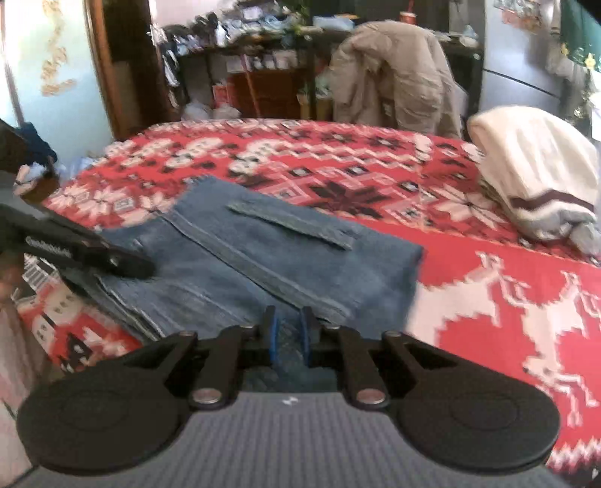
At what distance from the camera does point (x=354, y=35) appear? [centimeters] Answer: 82.1 centimeters
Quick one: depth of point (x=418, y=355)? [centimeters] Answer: 7.2 centimeters
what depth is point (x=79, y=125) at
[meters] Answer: 1.290 meters
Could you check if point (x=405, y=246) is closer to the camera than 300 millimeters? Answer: Yes
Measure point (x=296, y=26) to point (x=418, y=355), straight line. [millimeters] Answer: 1862 millimeters
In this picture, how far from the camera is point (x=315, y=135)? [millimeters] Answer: 454 millimeters
